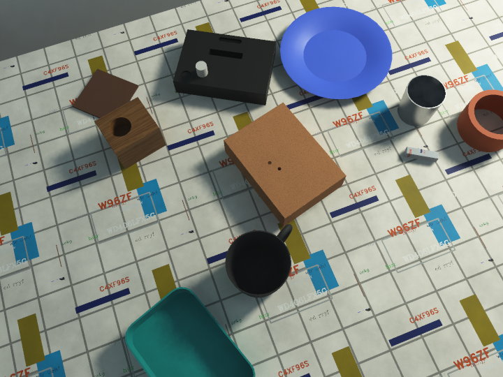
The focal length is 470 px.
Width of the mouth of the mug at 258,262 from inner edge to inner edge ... 9.1 centimeters
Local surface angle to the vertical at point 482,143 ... 0 degrees
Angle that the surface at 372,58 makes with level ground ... 21 degrees
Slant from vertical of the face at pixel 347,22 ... 72 degrees
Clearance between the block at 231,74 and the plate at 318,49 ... 0.8 centimeters
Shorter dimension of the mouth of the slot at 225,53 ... 1.3 centimeters
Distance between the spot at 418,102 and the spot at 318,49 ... 21.0 centimeters
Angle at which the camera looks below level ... 69 degrees
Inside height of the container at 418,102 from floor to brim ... 6.1 centimeters
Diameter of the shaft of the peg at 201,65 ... 2.0 centimeters
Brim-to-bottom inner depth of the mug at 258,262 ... 7.3 centimeters
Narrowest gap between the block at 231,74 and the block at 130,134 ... 7.1 centimeters
